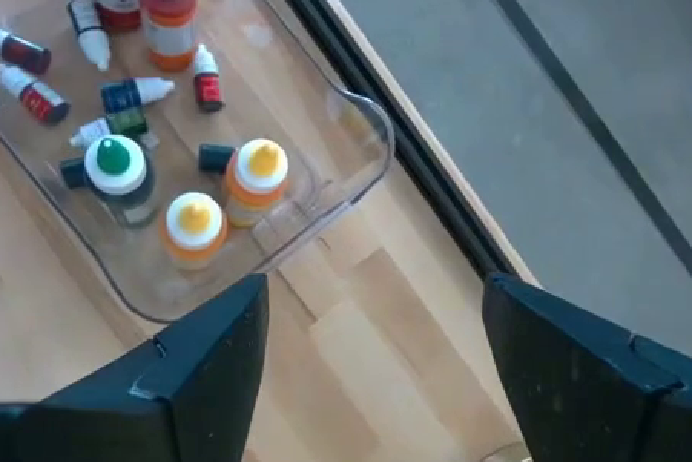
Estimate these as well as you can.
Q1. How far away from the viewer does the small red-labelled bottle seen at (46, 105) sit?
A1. approximately 32.5cm

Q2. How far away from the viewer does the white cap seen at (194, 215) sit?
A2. approximately 24.1cm

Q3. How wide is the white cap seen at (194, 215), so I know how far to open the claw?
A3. approximately 2.8cm

